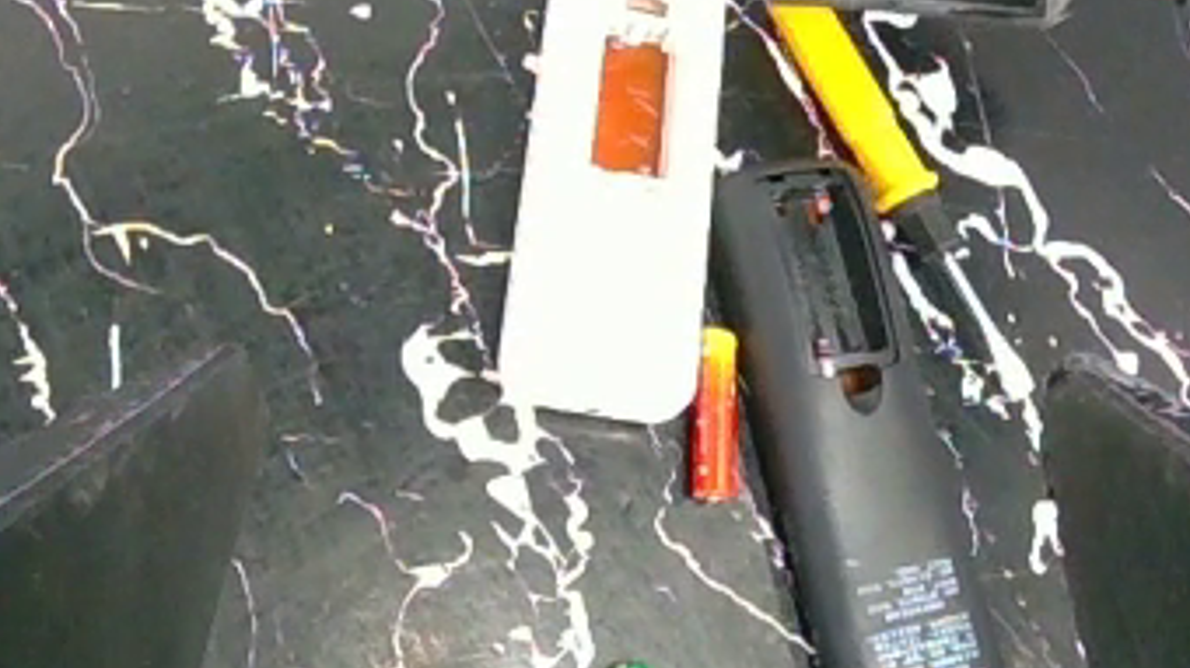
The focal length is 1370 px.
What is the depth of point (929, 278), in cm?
39.1
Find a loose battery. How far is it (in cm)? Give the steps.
Position in the image: (715, 414)
Edge pixels: (715, 327), (715, 501)
Size in the image = 501 − 327 = 174 px
Real size ≈ 4.4 cm
Distance = focal length × real size ÷ size in the image = 1370 × 4.4 ÷ 174 = 34.6 cm
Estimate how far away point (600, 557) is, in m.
0.33
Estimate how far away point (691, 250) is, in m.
0.35
